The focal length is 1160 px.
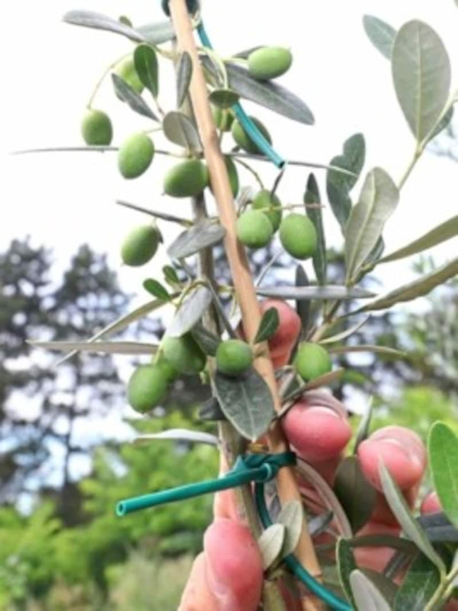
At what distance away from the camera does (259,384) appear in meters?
0.48

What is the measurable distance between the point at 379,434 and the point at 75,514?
8.82 meters

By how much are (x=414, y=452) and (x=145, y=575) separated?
3.90 meters

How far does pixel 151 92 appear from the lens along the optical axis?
1.67 ft

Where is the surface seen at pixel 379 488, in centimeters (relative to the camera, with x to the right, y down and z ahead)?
(6, 8, 49)

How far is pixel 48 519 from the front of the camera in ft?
22.6

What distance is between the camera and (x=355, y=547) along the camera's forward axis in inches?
20.1

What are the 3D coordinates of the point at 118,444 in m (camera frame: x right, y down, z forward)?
(-0.63, 0.79, 6.59)

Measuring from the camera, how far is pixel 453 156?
1.77m

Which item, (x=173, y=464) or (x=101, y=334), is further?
(x=173, y=464)

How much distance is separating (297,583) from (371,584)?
0.06 metres

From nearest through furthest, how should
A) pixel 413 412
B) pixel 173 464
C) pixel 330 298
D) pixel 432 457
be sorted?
pixel 432 457 < pixel 330 298 < pixel 413 412 < pixel 173 464

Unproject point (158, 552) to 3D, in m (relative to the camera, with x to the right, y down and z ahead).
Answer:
(-0.30, 1.06, 5.00)

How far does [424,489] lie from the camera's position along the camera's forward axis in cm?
191

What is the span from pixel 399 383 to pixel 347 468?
28.1 feet

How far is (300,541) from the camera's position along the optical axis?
47cm

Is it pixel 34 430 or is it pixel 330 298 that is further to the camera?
pixel 34 430

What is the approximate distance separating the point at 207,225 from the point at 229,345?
0.19 feet

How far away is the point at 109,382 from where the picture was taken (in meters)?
9.71

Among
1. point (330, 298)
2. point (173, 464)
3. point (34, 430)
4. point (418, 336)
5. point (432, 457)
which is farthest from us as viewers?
point (34, 430)

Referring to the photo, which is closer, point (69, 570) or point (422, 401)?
point (422, 401)

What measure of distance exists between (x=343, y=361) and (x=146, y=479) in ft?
6.32

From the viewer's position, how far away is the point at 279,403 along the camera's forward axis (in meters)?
0.49
